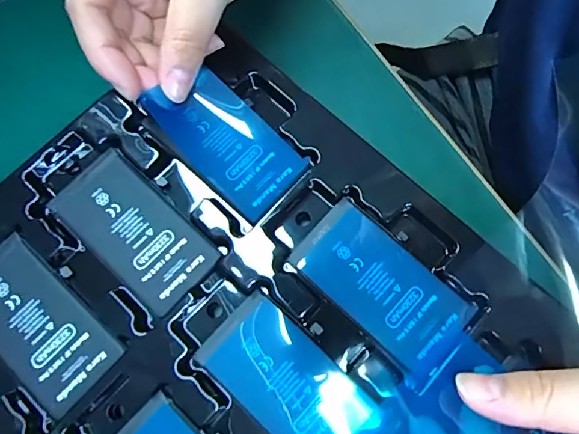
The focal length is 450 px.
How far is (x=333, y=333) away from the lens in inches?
8.45

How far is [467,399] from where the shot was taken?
0.523 ft

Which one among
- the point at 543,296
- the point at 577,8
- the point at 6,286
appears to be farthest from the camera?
the point at 6,286

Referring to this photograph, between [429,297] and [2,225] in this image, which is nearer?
[429,297]

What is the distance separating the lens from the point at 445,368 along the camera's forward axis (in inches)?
8.01

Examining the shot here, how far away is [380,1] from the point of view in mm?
740

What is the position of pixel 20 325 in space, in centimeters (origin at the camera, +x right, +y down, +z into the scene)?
(-12.8, 5.2, 22.7)

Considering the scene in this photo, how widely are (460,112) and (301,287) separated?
22.0cm

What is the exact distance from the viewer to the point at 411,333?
8.28 inches

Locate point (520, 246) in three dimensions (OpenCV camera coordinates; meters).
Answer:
(0.116, 0.015, 0.219)

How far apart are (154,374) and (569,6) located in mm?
250

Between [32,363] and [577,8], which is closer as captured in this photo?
[577,8]

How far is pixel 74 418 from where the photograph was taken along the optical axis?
20.8 cm

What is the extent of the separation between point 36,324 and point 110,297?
38mm

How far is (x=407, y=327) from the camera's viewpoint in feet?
0.692

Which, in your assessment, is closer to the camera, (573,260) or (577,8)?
(577,8)

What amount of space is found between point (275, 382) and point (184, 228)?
8.7cm

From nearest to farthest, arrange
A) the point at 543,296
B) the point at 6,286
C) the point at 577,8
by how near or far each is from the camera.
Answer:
1. the point at 577,8
2. the point at 543,296
3. the point at 6,286

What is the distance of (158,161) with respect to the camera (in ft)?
0.788

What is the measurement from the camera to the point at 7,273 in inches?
9.22

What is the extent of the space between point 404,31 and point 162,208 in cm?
69.0

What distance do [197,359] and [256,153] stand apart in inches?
4.20

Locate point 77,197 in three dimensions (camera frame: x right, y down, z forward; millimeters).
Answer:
(-108, -10, 243)
